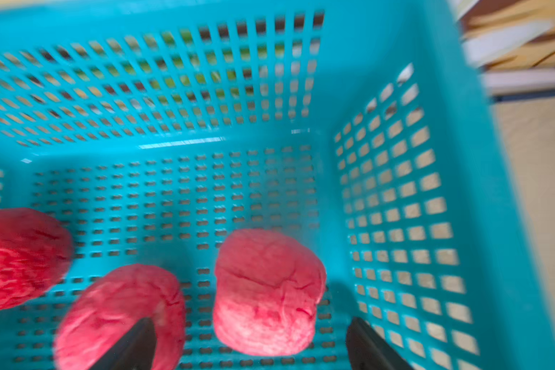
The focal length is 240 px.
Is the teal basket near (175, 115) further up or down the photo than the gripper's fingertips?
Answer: up
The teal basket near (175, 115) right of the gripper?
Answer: no
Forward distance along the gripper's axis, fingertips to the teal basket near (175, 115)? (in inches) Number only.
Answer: 5.2
